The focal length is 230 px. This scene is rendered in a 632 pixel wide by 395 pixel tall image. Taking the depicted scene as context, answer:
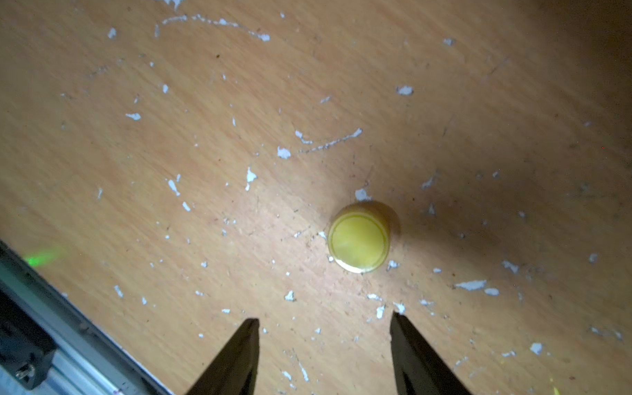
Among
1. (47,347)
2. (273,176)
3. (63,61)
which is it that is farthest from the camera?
(47,347)

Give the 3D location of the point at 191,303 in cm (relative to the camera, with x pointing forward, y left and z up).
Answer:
(17.7, 9.4, -7.5)

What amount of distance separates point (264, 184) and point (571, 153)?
0.149 metres

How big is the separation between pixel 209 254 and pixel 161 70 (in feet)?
0.369

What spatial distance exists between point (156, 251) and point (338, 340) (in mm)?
145

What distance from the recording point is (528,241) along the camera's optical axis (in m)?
0.111

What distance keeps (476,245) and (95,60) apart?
25.2 centimetres

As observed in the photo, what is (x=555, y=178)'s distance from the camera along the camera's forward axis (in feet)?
0.339

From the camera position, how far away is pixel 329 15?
0.369ft

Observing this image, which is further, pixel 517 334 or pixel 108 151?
pixel 108 151

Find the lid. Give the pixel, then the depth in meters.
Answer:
(359, 240), 0.122 meters

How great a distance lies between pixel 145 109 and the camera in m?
0.150

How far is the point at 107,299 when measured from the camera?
0.200 m

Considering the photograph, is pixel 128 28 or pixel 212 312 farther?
pixel 212 312

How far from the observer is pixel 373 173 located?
0.403 ft

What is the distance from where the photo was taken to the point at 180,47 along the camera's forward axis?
0.445 ft

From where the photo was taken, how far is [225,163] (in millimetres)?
144

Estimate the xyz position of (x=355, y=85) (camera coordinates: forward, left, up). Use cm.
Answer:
(11.6, -2.0, 5.3)
